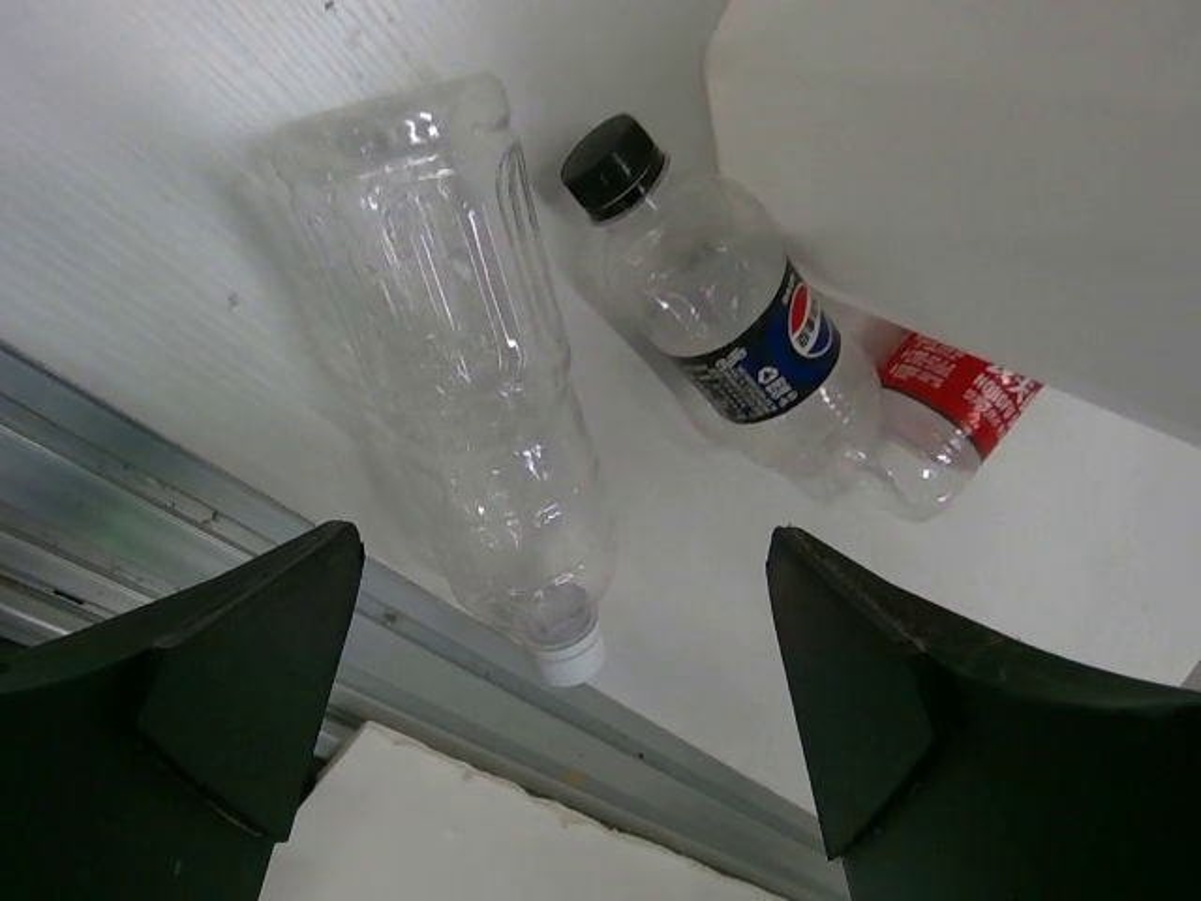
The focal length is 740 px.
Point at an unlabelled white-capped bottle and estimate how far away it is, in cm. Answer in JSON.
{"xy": [453, 376], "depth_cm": 26.2}
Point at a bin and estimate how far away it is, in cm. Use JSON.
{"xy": [976, 169], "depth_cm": 17.1}
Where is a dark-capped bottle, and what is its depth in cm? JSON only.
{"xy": [732, 320], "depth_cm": 24.1}
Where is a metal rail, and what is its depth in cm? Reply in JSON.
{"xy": [171, 509], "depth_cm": 23.6}
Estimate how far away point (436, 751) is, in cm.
31.5
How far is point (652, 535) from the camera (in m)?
0.332
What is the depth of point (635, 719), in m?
0.372
